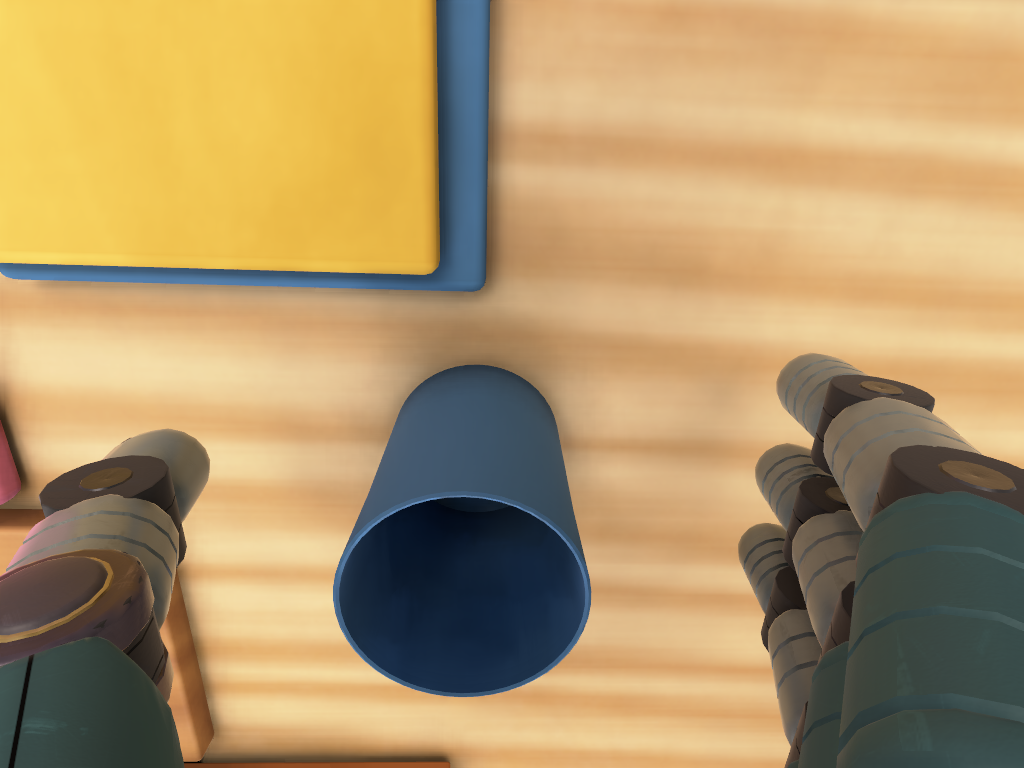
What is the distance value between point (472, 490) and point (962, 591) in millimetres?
116

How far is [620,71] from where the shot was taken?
0.23 m

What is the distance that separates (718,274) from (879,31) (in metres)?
0.12

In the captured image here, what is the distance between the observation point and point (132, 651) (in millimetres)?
112

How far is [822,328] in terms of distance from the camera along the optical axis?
27.0 cm

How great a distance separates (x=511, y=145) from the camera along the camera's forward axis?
0.777ft

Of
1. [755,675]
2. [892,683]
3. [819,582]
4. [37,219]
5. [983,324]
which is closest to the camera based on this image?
[892,683]

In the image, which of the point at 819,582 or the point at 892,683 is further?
the point at 819,582

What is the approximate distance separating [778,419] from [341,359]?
23.7 cm

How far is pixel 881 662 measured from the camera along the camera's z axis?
0.222 ft

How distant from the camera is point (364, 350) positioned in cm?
26.8

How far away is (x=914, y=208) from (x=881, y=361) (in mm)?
77

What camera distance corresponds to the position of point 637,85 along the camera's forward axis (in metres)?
0.23

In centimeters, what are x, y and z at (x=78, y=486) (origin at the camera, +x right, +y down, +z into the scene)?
(-12.6, 3.0, 15.2)

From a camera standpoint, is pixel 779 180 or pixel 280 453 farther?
pixel 280 453

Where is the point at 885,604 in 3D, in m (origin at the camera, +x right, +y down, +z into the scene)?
(0.055, 0.032, 0.077)

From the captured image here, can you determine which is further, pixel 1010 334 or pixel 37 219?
pixel 1010 334

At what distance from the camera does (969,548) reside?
0.261ft

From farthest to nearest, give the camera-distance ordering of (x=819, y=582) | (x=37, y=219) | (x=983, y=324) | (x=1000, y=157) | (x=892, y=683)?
(x=983, y=324)
(x=1000, y=157)
(x=37, y=219)
(x=819, y=582)
(x=892, y=683)

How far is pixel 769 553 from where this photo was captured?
20.0 cm

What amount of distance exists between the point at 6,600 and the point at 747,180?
28.8 cm

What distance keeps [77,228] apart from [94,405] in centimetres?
10.7

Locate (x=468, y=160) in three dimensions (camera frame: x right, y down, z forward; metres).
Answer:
(-0.018, -0.095, 0.222)
